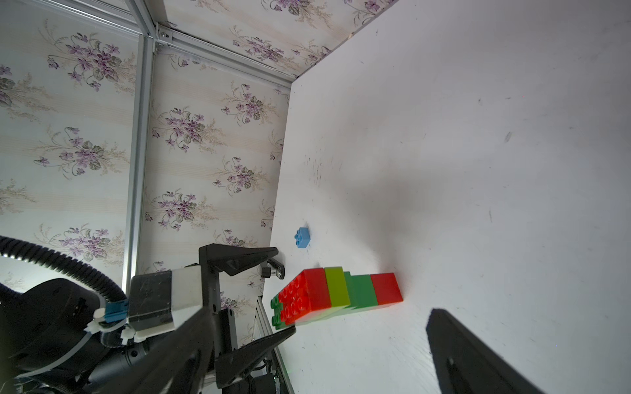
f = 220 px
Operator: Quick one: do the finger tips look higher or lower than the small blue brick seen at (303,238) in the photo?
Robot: Lower
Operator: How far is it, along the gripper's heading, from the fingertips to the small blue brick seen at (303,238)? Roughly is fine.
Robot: 33 cm
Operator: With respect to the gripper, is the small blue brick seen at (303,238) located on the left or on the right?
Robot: Left
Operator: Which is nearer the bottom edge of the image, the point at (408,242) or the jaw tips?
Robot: The jaw tips
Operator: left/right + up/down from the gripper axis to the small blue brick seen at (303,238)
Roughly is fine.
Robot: 3 cm to the left / 21 cm down
